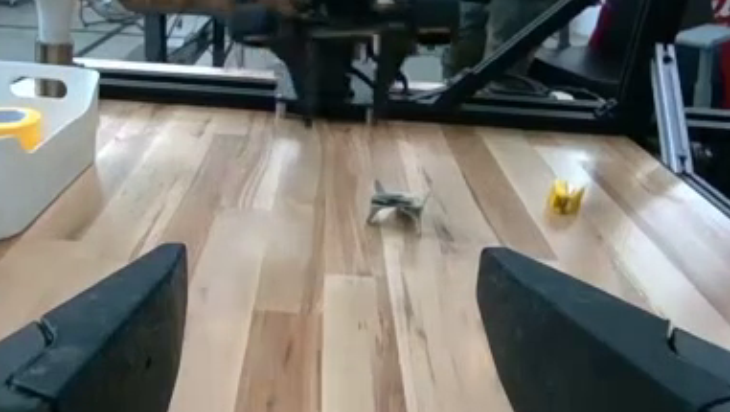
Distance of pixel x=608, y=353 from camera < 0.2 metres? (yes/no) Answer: yes
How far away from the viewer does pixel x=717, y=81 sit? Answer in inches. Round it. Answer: 83 inches
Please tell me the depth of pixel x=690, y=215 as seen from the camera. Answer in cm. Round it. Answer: 59 centimetres
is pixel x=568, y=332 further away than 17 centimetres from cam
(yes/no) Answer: no
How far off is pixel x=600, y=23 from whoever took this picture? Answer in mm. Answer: 2486 millimetres
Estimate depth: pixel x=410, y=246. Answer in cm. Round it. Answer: 48 centimetres
